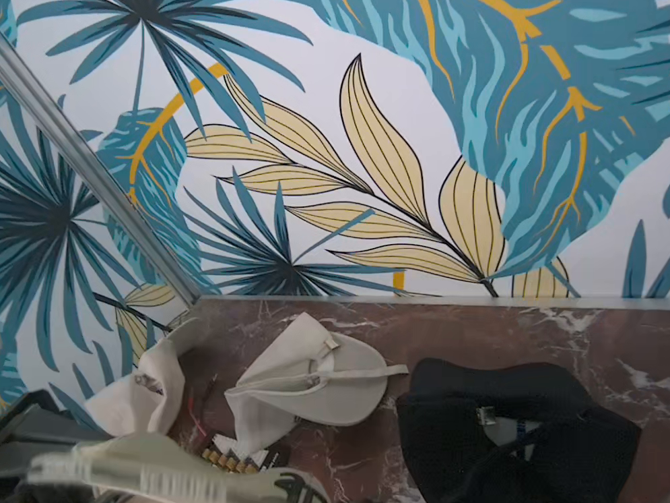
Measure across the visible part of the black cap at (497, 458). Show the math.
Physical size ≈ 19.0 cm
Edges: (403, 455), (630, 464)
Apparent size = √((630 − 403)² + (464 − 455)²) = 227 px
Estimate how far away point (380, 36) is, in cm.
50.0
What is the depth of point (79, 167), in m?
0.818
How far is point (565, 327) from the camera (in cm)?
57.3
